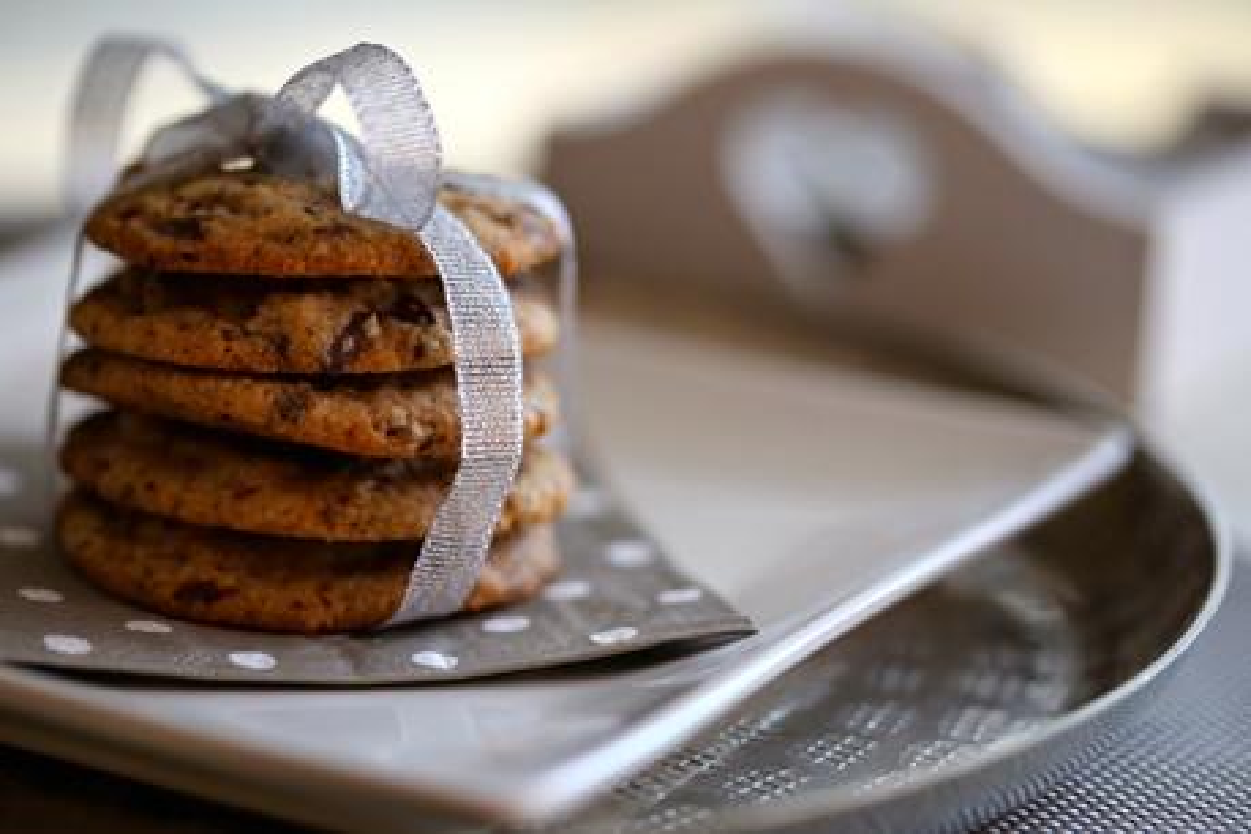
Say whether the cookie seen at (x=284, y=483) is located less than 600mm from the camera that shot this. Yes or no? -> Yes.
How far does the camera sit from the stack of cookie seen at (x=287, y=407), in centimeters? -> The depth is 42.3cm.
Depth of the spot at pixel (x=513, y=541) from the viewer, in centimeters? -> Maybe 46.0cm.
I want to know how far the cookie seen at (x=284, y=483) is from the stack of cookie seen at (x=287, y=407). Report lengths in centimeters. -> It's about 1.4cm.
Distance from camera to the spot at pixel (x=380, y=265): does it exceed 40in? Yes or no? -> No.
